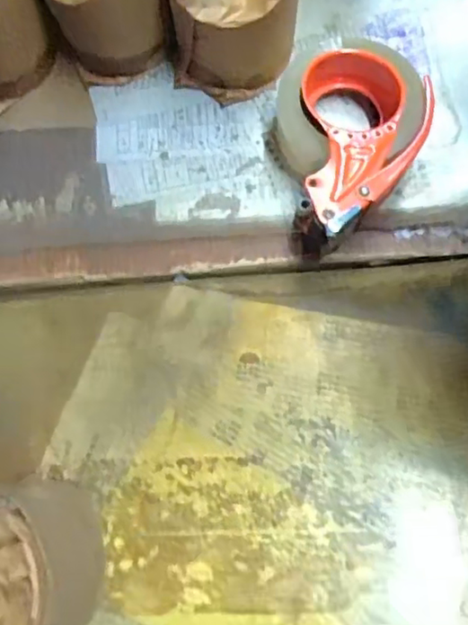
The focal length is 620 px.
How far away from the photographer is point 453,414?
458 millimetres

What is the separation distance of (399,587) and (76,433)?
251mm

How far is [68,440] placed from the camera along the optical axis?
478mm

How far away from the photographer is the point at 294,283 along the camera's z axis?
48.0 centimetres

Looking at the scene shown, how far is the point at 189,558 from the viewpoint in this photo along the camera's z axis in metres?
0.454

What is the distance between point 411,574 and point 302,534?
7.8 cm

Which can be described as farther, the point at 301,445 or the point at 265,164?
the point at 265,164

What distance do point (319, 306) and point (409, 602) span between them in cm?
20.9

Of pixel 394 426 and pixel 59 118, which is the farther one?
pixel 59 118

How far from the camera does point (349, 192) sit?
43.1 cm

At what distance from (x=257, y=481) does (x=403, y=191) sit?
0.822 ft

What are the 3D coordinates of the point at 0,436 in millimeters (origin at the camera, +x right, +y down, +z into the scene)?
(-172, 89, 483)

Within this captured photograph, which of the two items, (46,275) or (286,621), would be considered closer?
(286,621)

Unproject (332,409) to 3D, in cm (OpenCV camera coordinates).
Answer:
(7.4, 7.0, 46.7)

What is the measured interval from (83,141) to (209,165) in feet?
0.369

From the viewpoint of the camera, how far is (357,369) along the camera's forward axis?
0.472 m

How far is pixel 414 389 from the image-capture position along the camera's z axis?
1.526 feet

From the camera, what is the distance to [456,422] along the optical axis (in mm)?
457

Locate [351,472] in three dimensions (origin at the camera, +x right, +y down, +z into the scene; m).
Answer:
(0.085, 0.112, 0.458)

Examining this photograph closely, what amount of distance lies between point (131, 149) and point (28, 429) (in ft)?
0.774

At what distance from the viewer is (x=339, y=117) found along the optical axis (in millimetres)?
509
